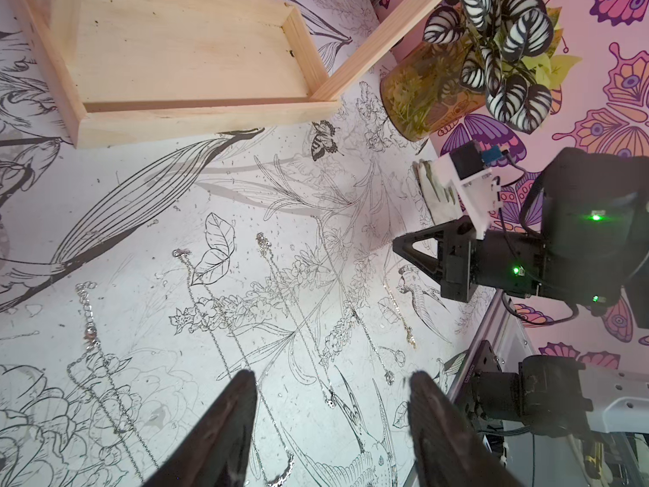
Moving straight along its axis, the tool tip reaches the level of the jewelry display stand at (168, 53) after 27.5 centimeters.
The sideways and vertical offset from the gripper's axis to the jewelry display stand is 16.9 centimeters left and 9.8 centimeters up.
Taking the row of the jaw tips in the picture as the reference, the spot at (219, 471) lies below it.
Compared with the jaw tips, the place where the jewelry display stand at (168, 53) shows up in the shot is higher.
